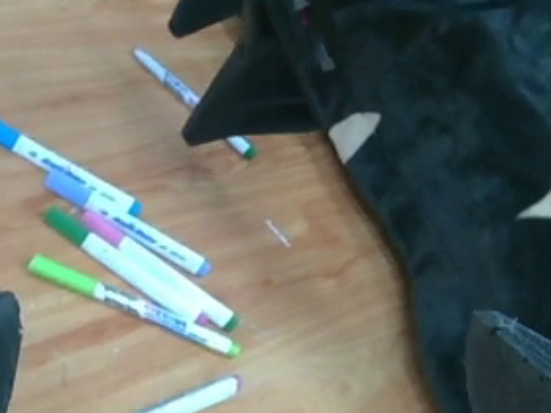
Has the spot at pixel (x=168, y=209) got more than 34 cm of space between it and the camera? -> yep
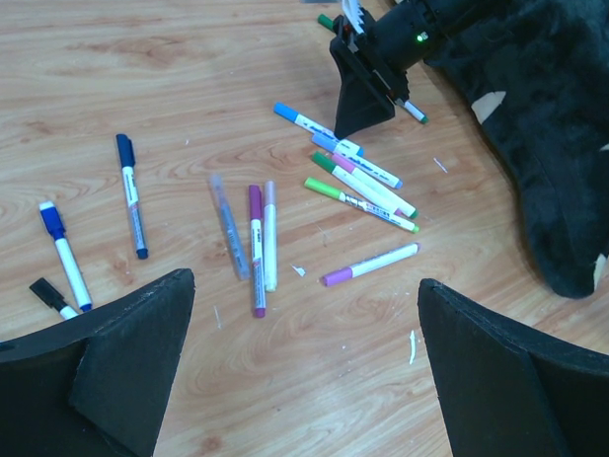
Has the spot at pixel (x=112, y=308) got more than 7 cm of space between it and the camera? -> yep
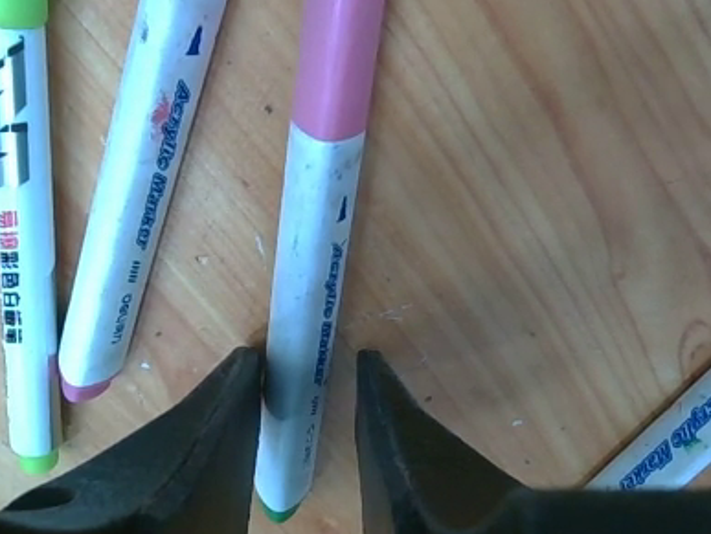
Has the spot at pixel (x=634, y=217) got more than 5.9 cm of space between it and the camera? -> yep
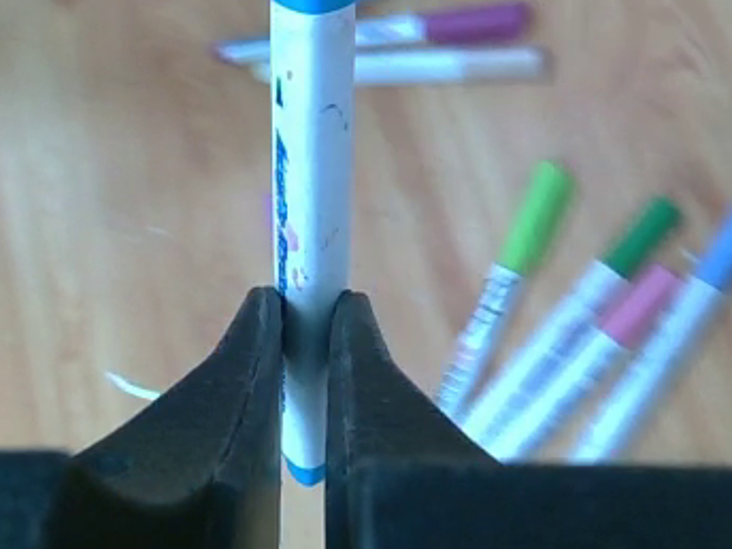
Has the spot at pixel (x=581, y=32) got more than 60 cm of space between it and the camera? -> nope
